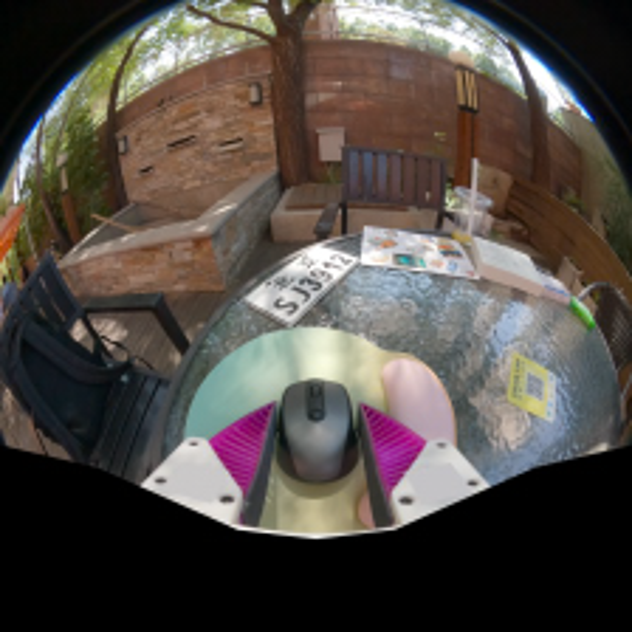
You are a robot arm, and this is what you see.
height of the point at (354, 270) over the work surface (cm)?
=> The point at (354, 270) is 0.0 centimeters above the work surface.
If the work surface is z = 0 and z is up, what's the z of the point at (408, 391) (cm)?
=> Relative to the work surface, the height of the point at (408, 391) is 2.2 centimeters.
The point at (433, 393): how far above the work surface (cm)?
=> The point at (433, 393) is 2.2 centimeters above the work surface.
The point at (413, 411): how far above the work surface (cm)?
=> Measured up from the work surface, the point at (413, 411) is at 2.4 centimeters.
